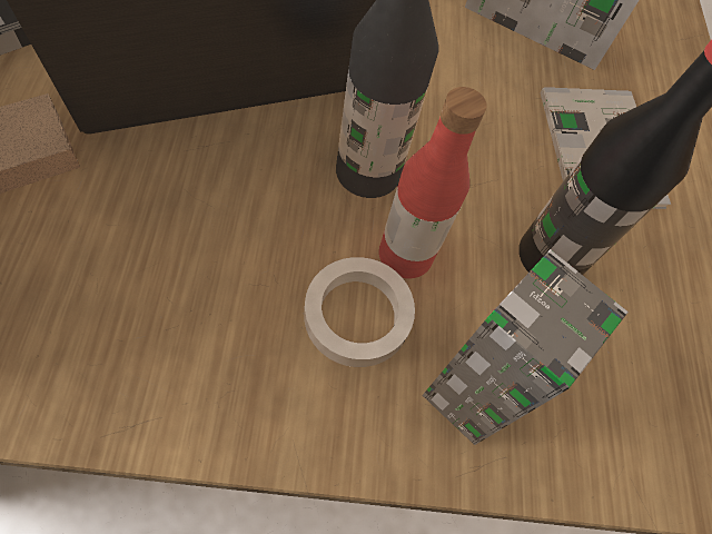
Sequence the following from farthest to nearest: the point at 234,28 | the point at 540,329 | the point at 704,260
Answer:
1. the point at 704,260
2. the point at 234,28
3. the point at 540,329

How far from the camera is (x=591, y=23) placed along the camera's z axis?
2.409 feet

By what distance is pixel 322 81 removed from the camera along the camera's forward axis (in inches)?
26.66

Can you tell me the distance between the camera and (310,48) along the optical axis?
612mm

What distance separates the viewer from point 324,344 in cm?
53.5

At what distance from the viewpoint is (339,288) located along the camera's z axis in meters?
0.59

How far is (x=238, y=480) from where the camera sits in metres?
0.50

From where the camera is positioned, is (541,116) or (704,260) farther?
(541,116)

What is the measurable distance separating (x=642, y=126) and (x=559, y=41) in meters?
0.40

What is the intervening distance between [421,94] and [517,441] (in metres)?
0.34

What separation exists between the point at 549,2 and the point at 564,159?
22.0 centimetres

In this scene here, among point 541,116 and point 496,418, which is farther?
point 541,116

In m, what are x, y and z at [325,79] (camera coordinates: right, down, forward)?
(-0.036, -0.221, 0.675)

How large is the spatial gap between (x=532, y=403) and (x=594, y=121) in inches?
18.21

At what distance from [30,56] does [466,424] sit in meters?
0.65

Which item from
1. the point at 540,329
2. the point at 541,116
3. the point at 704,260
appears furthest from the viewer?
the point at 541,116

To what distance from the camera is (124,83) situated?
0.58 m

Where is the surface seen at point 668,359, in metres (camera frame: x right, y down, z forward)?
(0.325, 0.097, 0.594)

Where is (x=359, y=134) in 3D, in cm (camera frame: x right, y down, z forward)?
(0.4, -13.0, 55.8)

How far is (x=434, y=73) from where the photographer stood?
2.443 feet

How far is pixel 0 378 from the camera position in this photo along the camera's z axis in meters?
0.51

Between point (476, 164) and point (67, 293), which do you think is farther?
point (476, 164)

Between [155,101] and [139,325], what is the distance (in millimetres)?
246
